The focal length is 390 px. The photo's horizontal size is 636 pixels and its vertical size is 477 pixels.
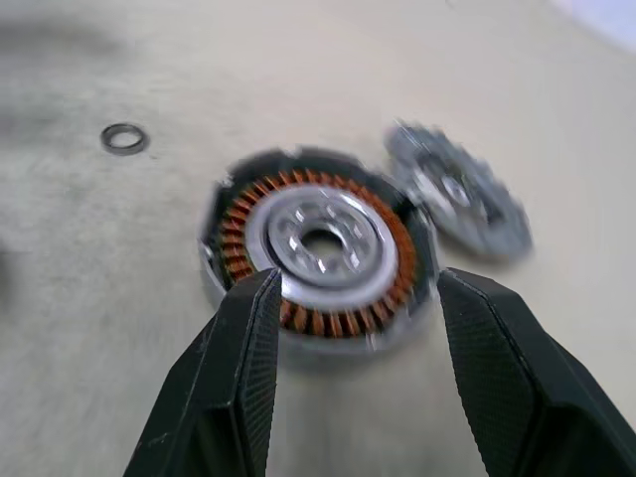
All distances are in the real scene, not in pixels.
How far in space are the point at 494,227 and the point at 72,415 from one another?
0.179 m

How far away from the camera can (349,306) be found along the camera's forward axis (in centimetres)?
13.6

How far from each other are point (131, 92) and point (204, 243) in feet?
0.397

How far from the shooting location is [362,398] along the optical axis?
12.8cm

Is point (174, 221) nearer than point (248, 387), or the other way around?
point (248, 387)

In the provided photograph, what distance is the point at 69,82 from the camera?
203 mm

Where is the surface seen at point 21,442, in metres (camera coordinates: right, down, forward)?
(-0.076, 0.054, 0.102)

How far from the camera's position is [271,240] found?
14.5 centimetres

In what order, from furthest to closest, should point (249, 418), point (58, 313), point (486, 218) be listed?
point (486, 218), point (58, 313), point (249, 418)

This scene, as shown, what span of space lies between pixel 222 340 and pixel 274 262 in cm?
7.2

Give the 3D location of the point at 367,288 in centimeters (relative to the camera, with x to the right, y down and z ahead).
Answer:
(2.0, 1.8, 14.2)

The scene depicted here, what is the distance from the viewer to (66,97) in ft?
0.640

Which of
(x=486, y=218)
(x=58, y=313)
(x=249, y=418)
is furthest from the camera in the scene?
(x=486, y=218)

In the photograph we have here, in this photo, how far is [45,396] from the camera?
0.110m

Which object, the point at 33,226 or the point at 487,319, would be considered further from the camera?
the point at 33,226

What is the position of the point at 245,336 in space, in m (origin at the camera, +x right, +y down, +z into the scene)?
(-0.012, 0.017, 0.069)

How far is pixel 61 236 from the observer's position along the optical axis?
0.145 meters

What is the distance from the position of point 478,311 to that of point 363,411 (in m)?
0.065

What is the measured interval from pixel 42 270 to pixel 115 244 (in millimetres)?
25

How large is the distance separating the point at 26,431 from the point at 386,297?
0.114 meters

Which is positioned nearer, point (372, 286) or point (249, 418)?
point (249, 418)

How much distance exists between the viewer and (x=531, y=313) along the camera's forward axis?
0.071m

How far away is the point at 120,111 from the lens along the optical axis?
197 mm
